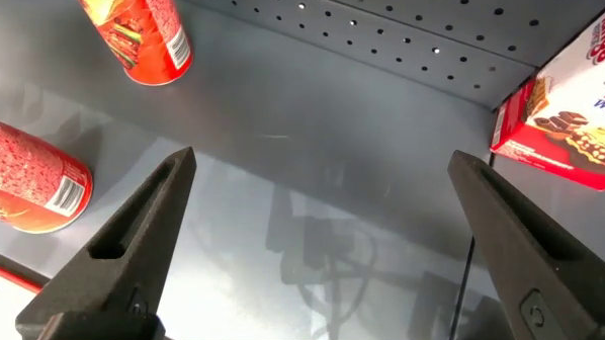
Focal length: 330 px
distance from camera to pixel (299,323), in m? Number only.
0.254
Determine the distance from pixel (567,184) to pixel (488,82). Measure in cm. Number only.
11.4
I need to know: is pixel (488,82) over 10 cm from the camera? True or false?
true
